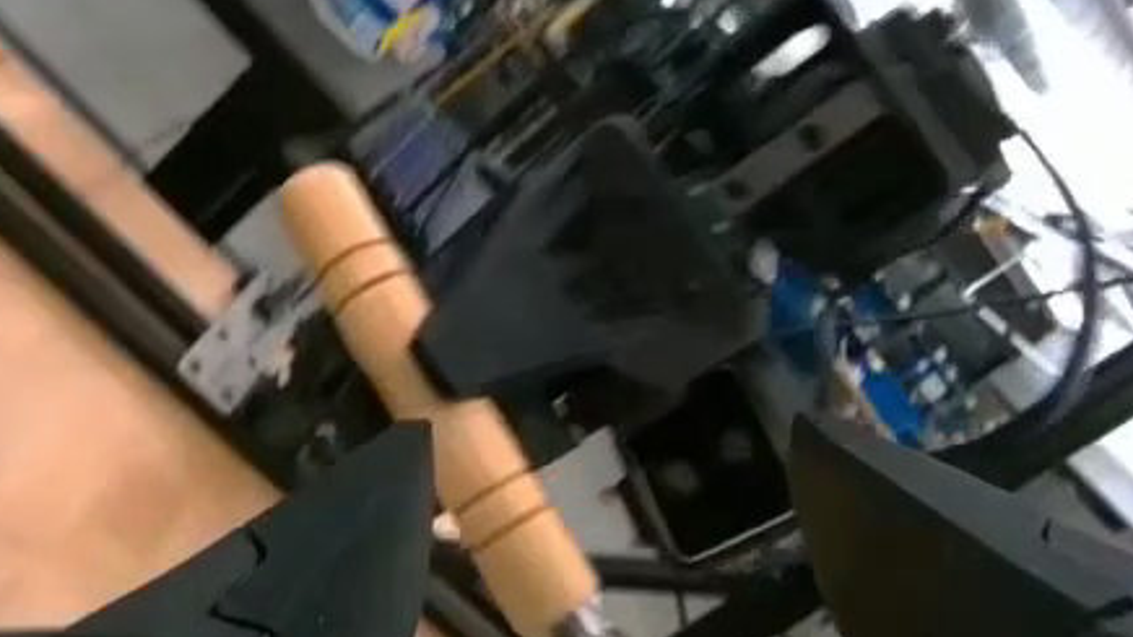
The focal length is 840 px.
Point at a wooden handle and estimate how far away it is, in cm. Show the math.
Pixel: (526, 549)
Endpoints: (302, 173), (563, 616)
Span in pixels = √((563 − 302)² + (616 − 173)²) = 514 px
Physical span ≈ 9.1 cm
Distance from the camera = focal length × physical span / span in pixels = 840 × 9.1 / 514 = 14.9 cm
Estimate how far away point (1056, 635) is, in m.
0.060
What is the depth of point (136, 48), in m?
2.686
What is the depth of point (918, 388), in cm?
467.9
